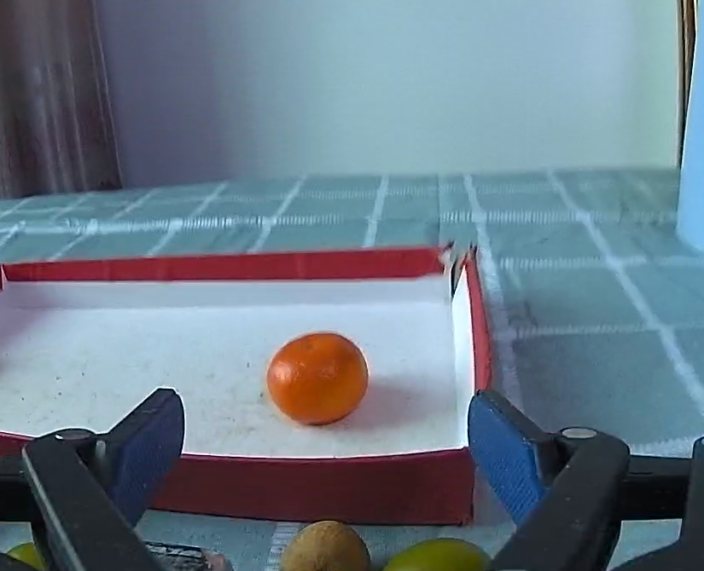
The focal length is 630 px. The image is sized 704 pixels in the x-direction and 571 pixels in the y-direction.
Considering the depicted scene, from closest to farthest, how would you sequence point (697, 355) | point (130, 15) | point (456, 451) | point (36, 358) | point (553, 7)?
point (456, 451) → point (697, 355) → point (36, 358) → point (553, 7) → point (130, 15)

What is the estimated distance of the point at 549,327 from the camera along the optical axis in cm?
34.9

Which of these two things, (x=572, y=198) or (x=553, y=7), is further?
(x=553, y=7)

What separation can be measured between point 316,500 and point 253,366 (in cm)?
12.8

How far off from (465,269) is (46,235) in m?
0.429

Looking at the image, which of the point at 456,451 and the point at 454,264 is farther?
the point at 454,264

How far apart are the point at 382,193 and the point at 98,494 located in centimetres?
57.5

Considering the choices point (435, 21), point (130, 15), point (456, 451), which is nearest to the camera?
point (456, 451)

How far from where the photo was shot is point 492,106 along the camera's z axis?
1101 millimetres

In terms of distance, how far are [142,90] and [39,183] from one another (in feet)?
1.035

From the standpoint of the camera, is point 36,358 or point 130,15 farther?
point 130,15

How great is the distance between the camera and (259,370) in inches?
12.92

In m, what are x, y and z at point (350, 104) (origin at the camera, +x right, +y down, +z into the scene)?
(-0.002, -0.349, 1.199)

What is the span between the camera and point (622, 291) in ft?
1.269

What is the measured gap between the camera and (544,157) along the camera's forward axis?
1.100 metres

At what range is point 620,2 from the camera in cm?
93.9

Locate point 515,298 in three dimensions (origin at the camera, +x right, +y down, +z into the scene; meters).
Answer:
(0.102, 0.009, 0.389)

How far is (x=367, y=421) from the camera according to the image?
0.926ft

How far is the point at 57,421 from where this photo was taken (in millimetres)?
288

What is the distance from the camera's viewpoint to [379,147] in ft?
3.977

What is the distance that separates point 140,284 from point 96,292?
3.5 cm

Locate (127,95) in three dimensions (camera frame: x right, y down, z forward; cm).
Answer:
(-52.0, -44.0, 137.4)

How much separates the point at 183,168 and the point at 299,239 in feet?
3.166
